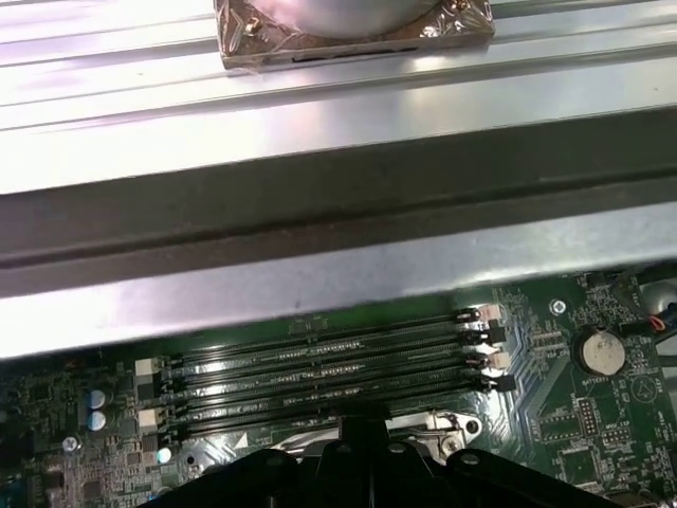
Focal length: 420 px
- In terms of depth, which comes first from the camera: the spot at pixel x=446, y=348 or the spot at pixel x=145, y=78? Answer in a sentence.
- The spot at pixel x=446, y=348 is closer.
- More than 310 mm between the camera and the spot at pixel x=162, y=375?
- No.
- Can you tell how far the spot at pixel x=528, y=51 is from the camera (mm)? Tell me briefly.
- Close to 249 mm.
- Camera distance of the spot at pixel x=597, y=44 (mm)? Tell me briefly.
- Somewhere near 251 mm.
